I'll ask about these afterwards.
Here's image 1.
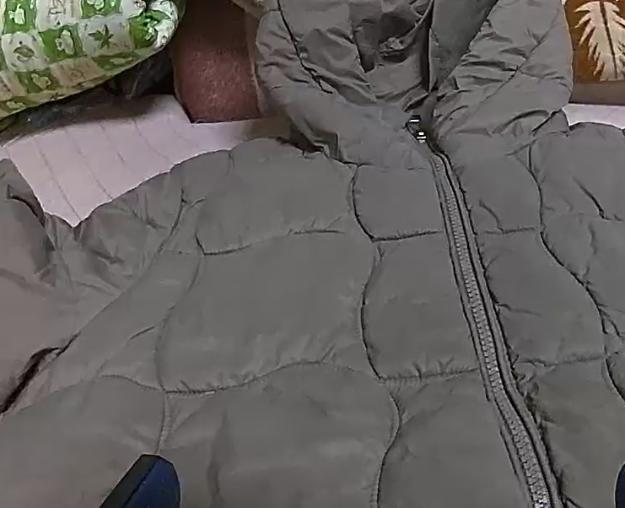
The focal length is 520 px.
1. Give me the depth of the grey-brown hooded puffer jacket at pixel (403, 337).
23.3 centimetres
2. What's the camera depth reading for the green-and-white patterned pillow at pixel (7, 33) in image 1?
42.2 centimetres
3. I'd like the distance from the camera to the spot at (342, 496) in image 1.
17.1 centimetres
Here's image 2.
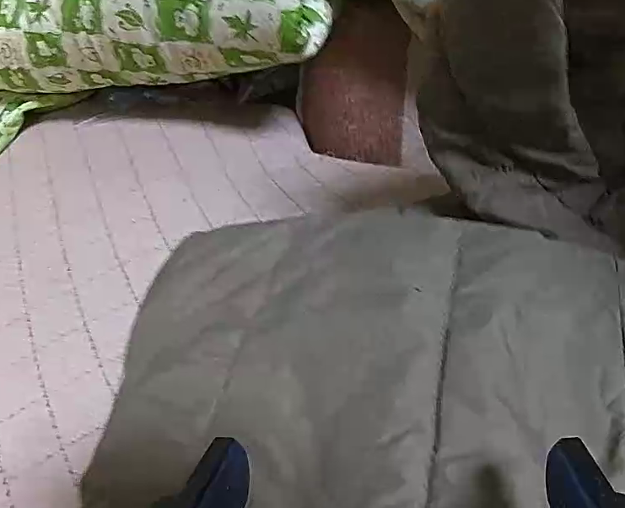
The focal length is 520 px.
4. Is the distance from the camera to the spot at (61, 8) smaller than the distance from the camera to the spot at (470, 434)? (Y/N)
N
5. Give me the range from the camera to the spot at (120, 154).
41.7 centimetres
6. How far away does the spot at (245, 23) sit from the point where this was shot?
34.3 centimetres
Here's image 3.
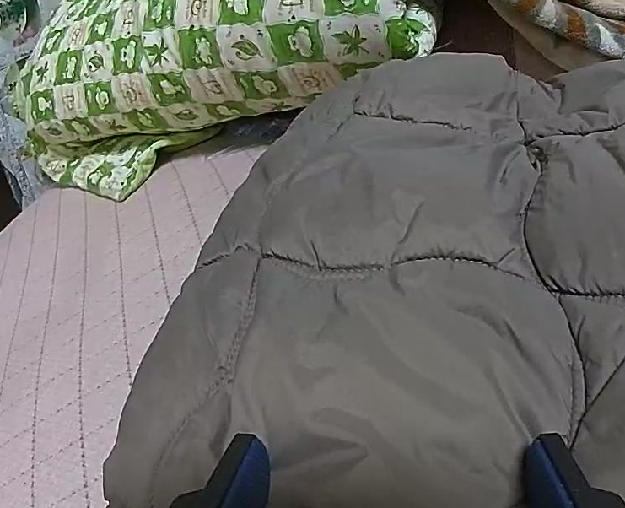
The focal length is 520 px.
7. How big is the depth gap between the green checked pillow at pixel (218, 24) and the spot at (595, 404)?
30.3 centimetres
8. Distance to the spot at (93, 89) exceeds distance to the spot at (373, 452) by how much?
38.7 centimetres
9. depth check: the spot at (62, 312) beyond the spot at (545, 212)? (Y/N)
Y
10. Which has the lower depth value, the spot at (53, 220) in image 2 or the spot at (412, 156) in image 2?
the spot at (53, 220) in image 2
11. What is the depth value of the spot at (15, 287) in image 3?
43.0 centimetres
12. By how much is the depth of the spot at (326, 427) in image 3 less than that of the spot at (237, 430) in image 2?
3.8 centimetres
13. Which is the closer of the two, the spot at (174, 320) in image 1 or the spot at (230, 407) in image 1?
the spot at (230, 407) in image 1
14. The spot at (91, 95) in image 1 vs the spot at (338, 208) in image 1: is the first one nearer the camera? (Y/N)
N
